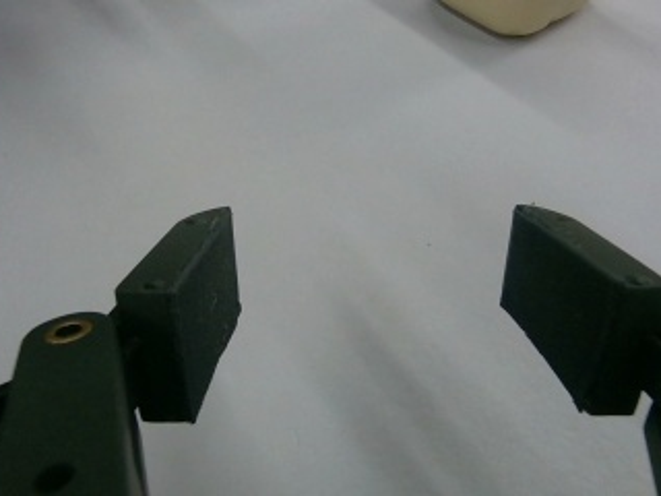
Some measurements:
how far away is the point at (474, 89) from the camera in this shot
Use centimeters. No need to be exact. Reply in plain English.
About 23 cm from the camera.
how far away is the point at (11, 32) from the camera in this shot
Use centimeters. No need to be exact. Reply in plain English.
About 29 cm from the camera.
how far away is the point at (215, 300) from the camera in this shot
Use centimeters. No need to be exact. Reply in plain English.
About 9 cm from the camera.
how far away is the point at (147, 346) from the camera in this shot
Use centimeters. No need to be exact. Reply in plain English.
About 8 cm from the camera.
how far away is the point at (544, 329) from the camera in this shot
Use centimeters. No need to be exact. Reply in plain English.
About 9 cm from the camera.
how far away is the point at (653, 430) from the camera in this shot
Use centimeters. No need to be exact. Reply in plain English.
About 7 cm from the camera.
What is the distance between the camera and the point at (166, 311), in centimeters? No need to be exact. Reply in plain English.
The camera is 7 cm from the point at (166, 311).
